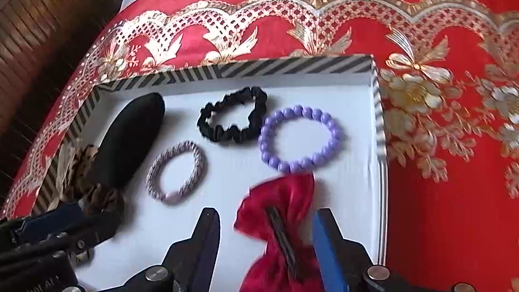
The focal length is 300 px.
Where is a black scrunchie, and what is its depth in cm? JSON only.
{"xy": [252, 93], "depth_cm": 27.1}
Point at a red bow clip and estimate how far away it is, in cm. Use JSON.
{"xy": [276, 285], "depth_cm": 16.5}
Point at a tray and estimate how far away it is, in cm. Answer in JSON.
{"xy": [342, 85], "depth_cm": 25.8}
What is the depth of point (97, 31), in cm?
60.2
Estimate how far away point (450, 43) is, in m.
0.248
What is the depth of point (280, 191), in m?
0.202
